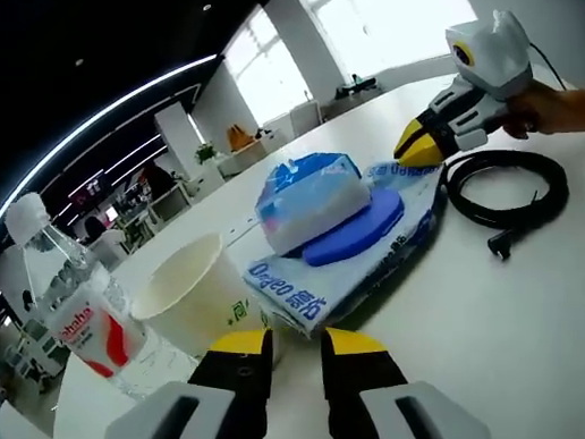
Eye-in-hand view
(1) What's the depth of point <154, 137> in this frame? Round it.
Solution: 204 inches.
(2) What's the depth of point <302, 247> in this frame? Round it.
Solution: 8 inches.
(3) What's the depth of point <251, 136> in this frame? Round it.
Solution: 138 inches.
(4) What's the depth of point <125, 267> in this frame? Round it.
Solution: 27 inches.
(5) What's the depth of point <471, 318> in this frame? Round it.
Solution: 4 inches.
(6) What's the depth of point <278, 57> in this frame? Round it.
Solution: 123 inches.
